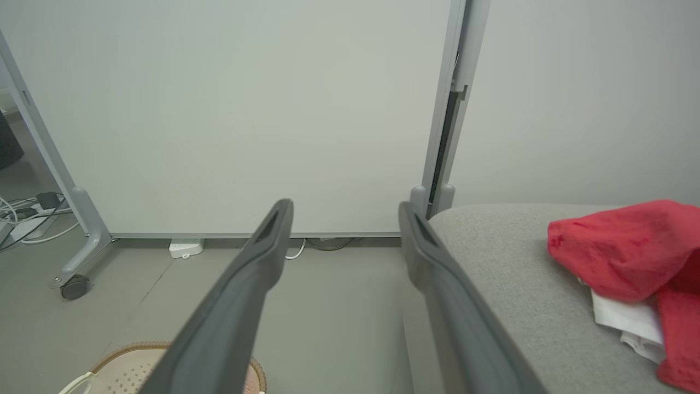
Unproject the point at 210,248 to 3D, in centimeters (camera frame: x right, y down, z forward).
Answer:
(-44.7, 17.5, 86.4)

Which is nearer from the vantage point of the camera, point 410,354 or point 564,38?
point 410,354

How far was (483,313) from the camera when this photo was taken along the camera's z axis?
0.205 feet

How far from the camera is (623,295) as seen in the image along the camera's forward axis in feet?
0.769

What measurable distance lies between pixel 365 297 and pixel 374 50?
59.5 cm

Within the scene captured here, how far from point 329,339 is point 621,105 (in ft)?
2.921

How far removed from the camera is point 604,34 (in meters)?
0.532

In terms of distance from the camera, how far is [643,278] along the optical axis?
8.72 inches

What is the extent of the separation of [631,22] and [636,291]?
2.076ft

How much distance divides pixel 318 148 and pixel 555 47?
56.7cm

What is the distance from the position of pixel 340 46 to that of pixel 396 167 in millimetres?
313

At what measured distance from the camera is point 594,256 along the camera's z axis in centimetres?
26.2

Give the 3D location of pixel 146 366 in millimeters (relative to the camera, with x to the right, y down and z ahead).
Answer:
(-350, 299, 444)

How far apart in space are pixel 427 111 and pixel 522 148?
27.7 centimetres

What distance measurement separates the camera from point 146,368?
17.54 inches

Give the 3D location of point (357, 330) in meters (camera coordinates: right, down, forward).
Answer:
(0.022, 0.322, 0.626)

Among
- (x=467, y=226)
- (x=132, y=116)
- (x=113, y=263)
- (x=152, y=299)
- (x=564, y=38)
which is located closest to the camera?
(x=467, y=226)

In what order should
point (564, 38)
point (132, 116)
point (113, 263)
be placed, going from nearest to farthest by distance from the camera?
point (564, 38) → point (132, 116) → point (113, 263)

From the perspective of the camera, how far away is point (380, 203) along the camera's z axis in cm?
75.8

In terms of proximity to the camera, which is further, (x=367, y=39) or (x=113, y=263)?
(x=113, y=263)

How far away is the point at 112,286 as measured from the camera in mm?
720

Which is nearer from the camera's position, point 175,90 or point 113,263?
point 175,90

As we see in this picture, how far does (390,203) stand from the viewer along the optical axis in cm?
75.8
